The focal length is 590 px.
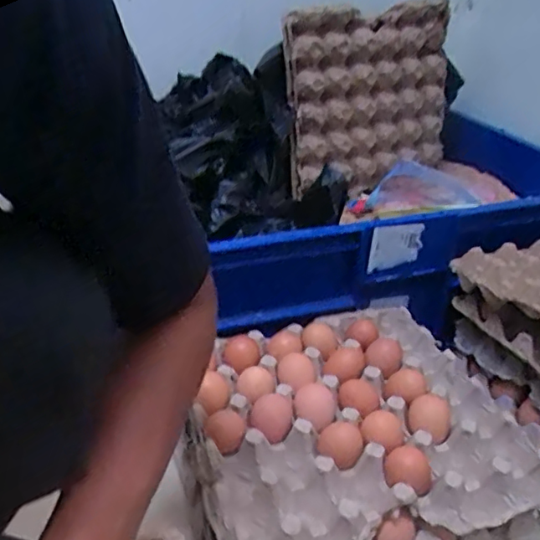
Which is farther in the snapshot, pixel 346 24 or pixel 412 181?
pixel 412 181

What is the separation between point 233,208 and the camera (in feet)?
2.56

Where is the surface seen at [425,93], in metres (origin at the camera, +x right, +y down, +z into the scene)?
(0.267, -0.303, 1.012)

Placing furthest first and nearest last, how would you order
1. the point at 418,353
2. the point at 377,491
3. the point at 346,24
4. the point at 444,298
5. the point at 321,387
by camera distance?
the point at 346,24 > the point at 444,298 > the point at 418,353 > the point at 321,387 > the point at 377,491

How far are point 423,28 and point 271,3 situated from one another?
24.9 centimetres

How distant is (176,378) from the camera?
0.39 metres

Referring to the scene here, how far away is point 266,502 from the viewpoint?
1.631ft

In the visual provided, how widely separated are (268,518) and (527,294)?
1.237ft

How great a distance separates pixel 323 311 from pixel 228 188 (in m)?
0.21

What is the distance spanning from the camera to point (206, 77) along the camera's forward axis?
85.8cm

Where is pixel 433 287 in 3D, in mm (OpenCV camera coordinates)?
(221, 24, 795)

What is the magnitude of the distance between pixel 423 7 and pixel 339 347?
2.046 feet

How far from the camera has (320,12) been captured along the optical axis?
89.2 cm

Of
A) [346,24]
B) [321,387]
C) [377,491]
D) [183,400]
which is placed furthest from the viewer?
[346,24]

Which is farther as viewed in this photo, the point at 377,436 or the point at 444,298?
the point at 444,298

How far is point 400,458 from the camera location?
20.43 inches

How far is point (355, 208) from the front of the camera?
95.2 centimetres

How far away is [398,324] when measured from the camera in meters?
0.72

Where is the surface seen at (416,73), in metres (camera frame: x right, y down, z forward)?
(0.248, -0.333, 1.000)

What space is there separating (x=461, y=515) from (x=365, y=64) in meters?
0.68

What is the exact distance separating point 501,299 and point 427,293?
0.417 feet

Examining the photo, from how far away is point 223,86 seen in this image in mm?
832
